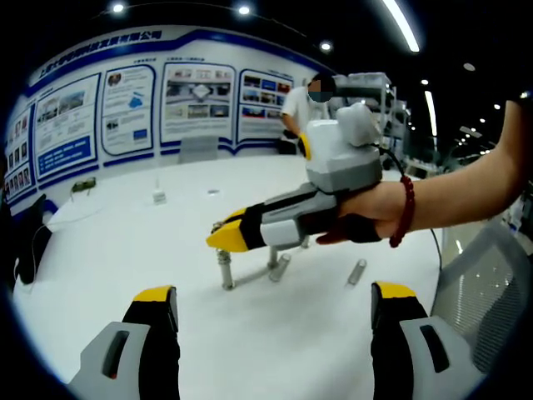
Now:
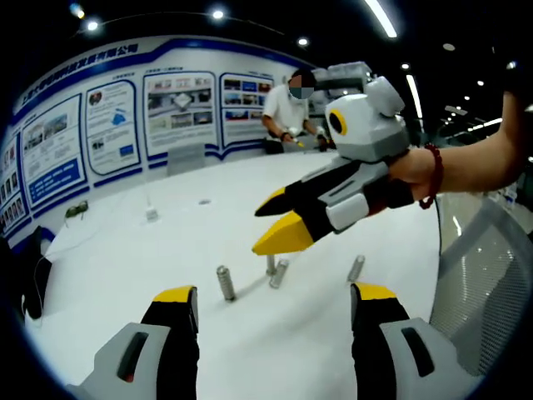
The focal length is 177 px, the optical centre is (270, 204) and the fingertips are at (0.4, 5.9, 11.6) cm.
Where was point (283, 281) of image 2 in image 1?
[284, 276]
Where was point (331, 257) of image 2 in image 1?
[332, 258]
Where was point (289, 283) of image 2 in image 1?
[289, 278]
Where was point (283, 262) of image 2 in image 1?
[286, 256]
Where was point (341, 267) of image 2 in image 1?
[342, 268]
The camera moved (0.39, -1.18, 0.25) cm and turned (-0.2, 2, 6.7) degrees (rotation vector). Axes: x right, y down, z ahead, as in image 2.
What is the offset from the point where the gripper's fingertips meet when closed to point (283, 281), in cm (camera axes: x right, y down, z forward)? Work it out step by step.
Match in image 1: (284, 276)
Lens distortion: small
With the camera's turn undone = (284, 276) rotated by (0.2, -2, -6.7) degrees = (286, 273)
Disparity in y = 273 - 281 = -8 px, too small to triangulate
Depth by eye ≈ 23.8 cm
Right of the camera ≈ 1.8 cm
Down from the camera ≈ 11.2 cm
From the fingertips = (right, down, depth) - fingertips = (1.8, 11.2, 23.8) - (0.4, 5.9, 11.6) = (1.4, 5.3, 12.2) cm
If I closed now, would that point be between the fingertips? no
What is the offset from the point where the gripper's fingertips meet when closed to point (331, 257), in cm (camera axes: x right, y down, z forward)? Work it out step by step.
Match in image 1: (332, 258)
Lens distortion: small
With the camera's turn undone = (332, 258) rotated by (0.2, -2, -6.7) degrees = (331, 250)
Disparity in y = 250 - 257 = -7 px, too small to triangulate
Depth by eye ≈ 27.8 cm
Right of the camera ≈ 10.2 cm
Down from the camera ≈ 9.1 cm
From the fingertips = (right, down, depth) - fingertips = (10.2, 9.1, 27.8) - (0.4, 5.9, 11.6) = (9.8, 3.2, 16.2) cm
If I closed now, would that point be between the fingertips? no
